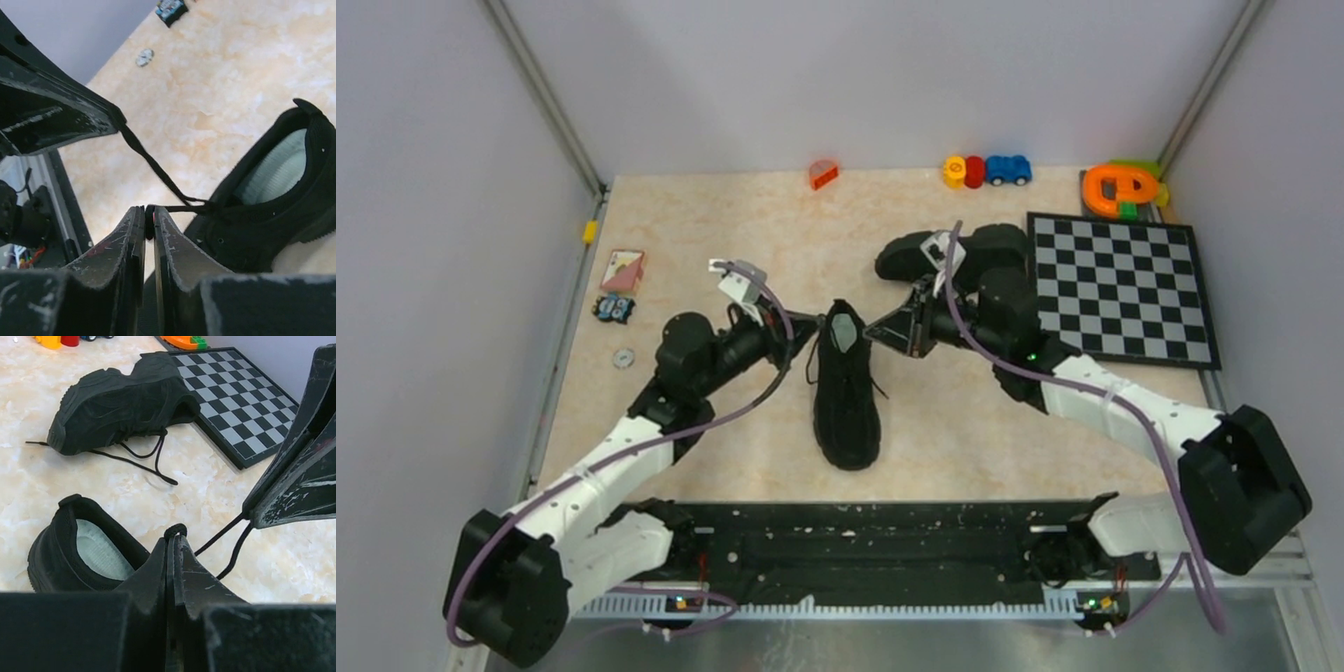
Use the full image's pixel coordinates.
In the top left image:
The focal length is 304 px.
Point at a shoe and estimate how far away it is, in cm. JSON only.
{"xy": [292, 189], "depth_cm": 22.9}
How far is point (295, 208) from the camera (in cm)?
22.9
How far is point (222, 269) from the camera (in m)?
0.078
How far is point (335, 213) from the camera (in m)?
0.256
